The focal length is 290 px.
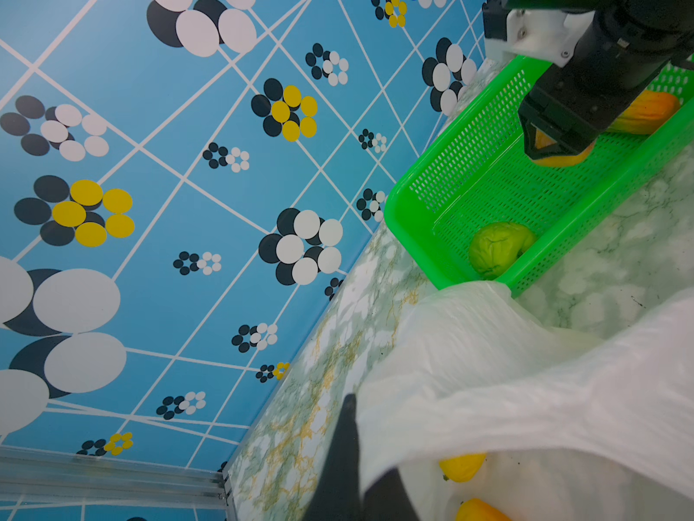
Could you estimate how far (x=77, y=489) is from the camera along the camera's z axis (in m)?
0.475

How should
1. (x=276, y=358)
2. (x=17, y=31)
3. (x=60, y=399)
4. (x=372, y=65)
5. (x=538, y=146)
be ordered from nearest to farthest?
(x=538, y=146) < (x=17, y=31) < (x=60, y=399) < (x=372, y=65) < (x=276, y=358)

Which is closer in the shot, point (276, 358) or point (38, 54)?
point (38, 54)

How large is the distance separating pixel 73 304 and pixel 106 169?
0.612 feet

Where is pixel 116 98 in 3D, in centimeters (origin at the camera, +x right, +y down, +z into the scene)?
(-31.1, -20.5, 39.4)

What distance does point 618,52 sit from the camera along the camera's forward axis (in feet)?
0.585

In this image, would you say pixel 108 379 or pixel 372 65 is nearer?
pixel 108 379

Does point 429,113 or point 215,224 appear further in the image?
point 429,113

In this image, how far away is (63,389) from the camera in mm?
460

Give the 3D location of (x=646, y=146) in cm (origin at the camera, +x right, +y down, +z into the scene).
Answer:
(28.5, -10.2, 26.1)

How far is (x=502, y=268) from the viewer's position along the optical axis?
33.0 centimetres

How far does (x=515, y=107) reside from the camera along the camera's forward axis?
451 mm

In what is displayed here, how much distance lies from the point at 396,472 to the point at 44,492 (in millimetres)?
635

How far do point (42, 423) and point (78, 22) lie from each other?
0.517 metres

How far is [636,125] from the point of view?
32.9 cm

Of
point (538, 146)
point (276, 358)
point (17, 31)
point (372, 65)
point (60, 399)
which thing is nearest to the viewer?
point (538, 146)

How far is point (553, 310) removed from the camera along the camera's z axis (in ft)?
1.095

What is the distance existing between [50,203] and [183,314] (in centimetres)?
22.4

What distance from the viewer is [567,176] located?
15.27 inches

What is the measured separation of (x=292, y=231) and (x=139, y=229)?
0.787 feet

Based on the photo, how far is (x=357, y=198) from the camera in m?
0.621

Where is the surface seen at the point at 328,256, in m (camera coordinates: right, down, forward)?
(-0.037, -0.010, 0.623)

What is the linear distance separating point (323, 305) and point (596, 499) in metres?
0.485
